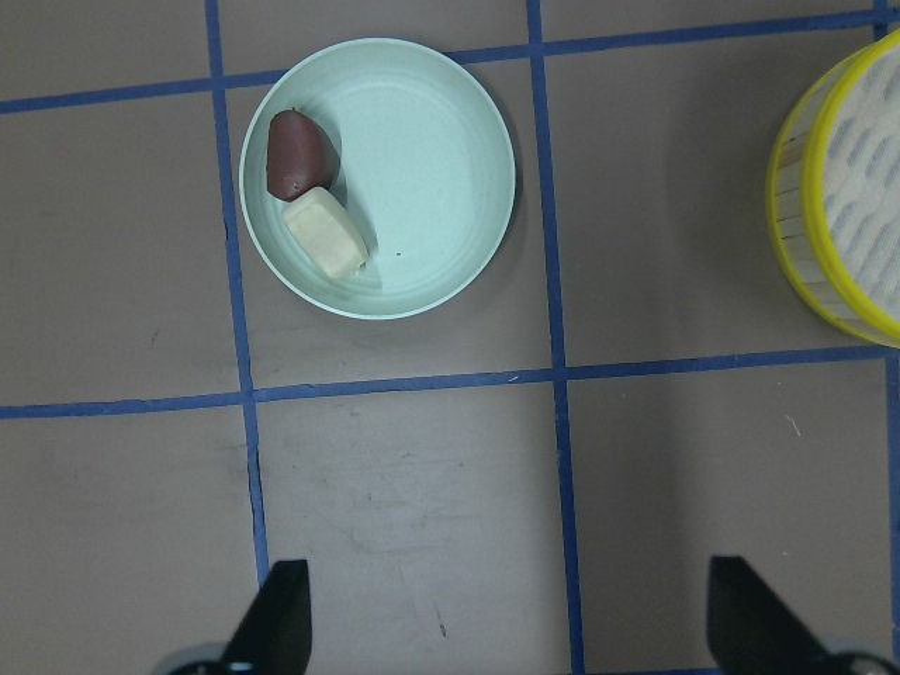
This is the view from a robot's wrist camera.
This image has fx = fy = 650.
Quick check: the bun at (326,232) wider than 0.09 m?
no
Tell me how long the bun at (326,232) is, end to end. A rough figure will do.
6 cm
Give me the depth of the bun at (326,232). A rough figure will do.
45 cm
